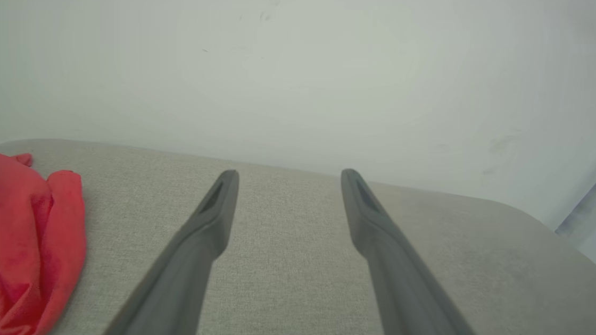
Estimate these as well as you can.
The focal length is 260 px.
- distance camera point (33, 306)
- About 17.3 cm from the camera.
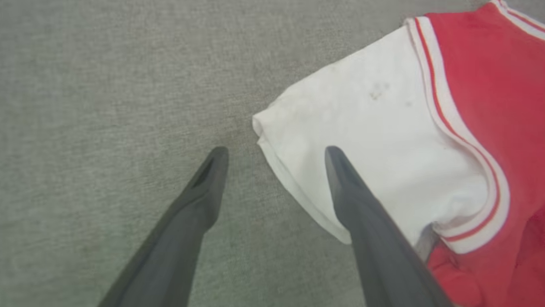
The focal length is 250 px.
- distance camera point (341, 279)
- About 12.8 cm from the camera.
